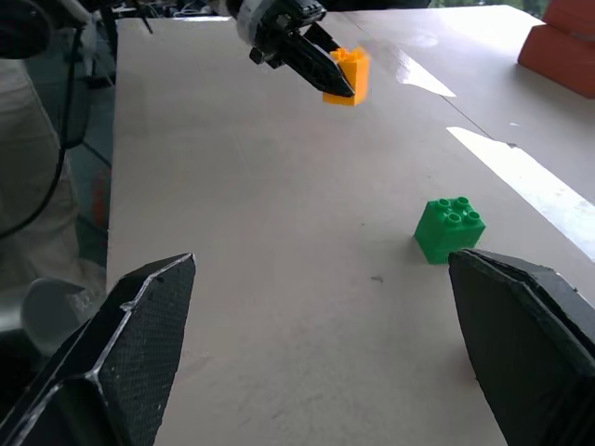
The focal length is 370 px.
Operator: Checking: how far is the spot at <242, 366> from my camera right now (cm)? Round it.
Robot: 21cm or so.
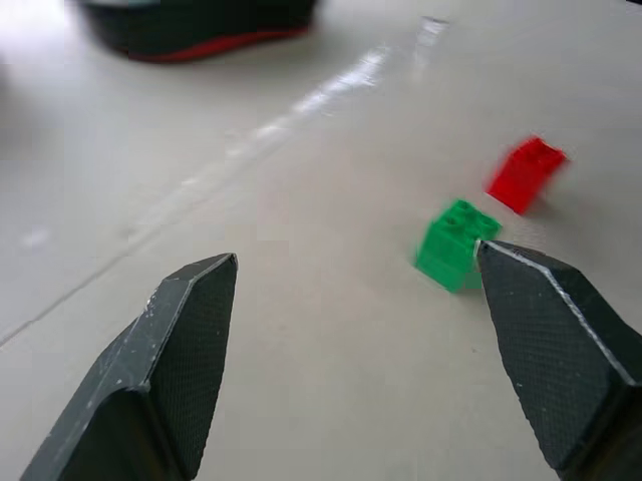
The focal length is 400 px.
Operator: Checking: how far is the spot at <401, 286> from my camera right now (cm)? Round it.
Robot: 23cm or so.
